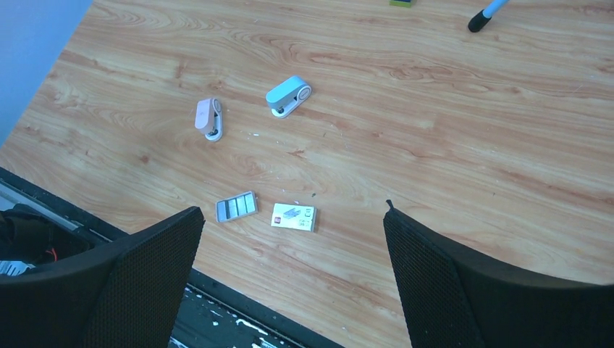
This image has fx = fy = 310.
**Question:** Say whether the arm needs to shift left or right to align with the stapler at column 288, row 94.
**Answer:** Left.

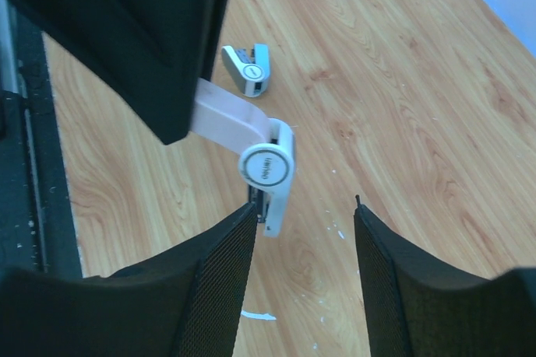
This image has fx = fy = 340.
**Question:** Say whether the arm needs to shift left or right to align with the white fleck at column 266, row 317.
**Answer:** Left.

